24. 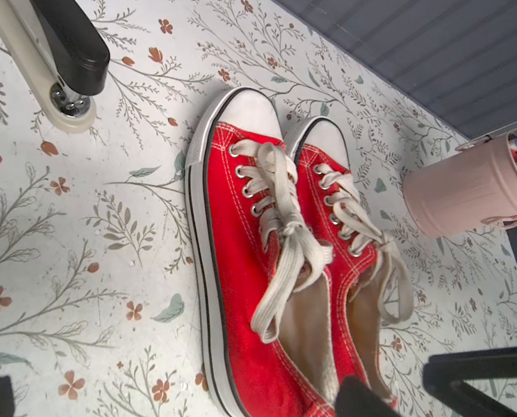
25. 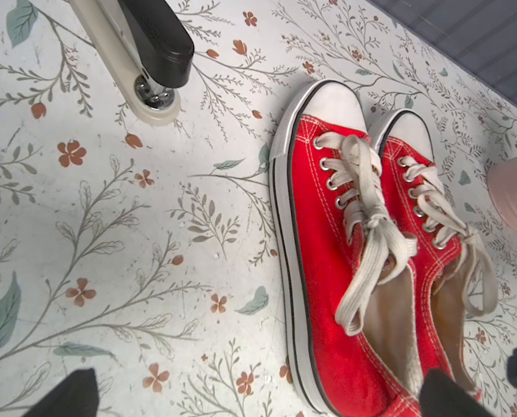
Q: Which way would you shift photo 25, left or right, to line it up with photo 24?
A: Left
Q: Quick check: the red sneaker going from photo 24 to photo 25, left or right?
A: Right
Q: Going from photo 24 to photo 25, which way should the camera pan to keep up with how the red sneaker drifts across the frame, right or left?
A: Right
